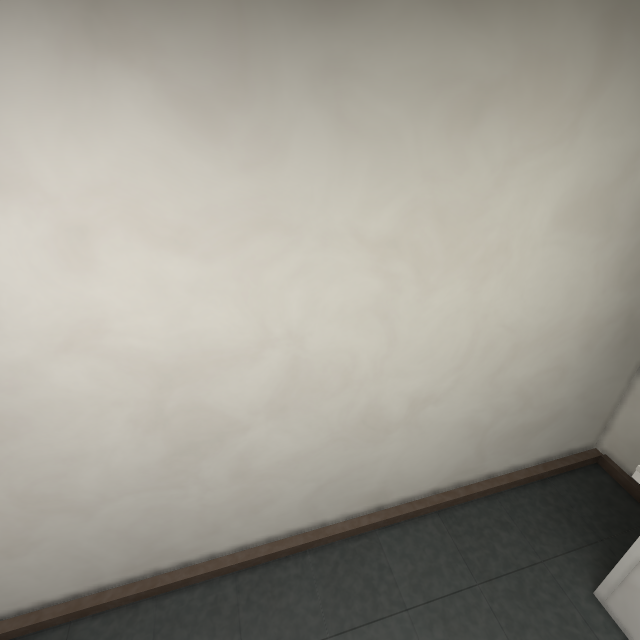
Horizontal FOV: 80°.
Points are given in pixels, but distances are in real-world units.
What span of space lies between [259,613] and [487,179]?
2.308 meters

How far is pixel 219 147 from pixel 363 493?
78.09 inches

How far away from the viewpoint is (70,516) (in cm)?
170.6

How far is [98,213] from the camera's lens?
1.105m

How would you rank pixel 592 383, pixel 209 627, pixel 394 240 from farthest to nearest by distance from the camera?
pixel 592 383
pixel 209 627
pixel 394 240

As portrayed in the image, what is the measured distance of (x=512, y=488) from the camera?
8.340 feet

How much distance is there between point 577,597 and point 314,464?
1556 millimetres

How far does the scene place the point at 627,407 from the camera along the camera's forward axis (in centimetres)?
246.2

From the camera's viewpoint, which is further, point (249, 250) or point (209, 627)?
point (209, 627)

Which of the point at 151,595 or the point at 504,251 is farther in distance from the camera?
the point at 151,595

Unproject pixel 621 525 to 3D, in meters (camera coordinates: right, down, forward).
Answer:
(1.831, 1.248, 2.324)

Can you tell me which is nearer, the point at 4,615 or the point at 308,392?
the point at 308,392

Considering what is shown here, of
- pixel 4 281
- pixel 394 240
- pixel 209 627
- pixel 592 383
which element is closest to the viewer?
pixel 4 281

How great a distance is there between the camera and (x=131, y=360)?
1.382 metres

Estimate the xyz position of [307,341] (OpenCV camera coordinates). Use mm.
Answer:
(-51, 87, 1554)

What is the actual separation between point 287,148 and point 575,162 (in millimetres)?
1114

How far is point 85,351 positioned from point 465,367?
1647 millimetres

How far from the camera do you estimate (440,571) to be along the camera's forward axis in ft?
6.990

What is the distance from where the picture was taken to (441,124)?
4.068ft

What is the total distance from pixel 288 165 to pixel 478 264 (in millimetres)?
892

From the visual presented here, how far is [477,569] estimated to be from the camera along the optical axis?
2135mm

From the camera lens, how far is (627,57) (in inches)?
50.88

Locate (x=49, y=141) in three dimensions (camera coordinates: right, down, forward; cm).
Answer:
(-69.8, -46.1, 98.8)
